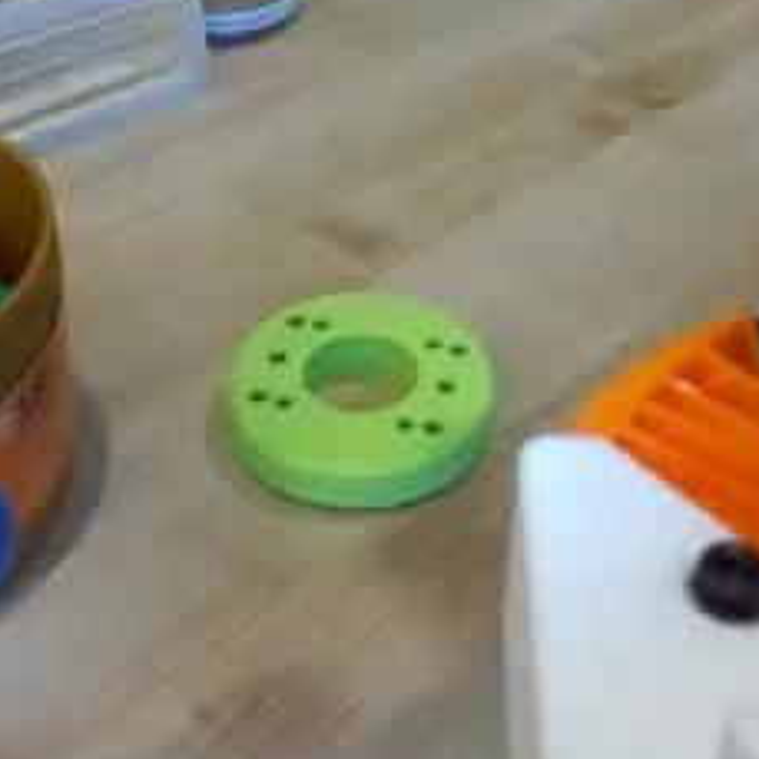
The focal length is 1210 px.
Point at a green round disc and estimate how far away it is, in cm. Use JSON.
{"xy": [356, 399], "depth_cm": 40.5}
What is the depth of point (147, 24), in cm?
55.0
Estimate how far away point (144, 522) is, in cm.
36.9
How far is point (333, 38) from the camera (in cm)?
62.4
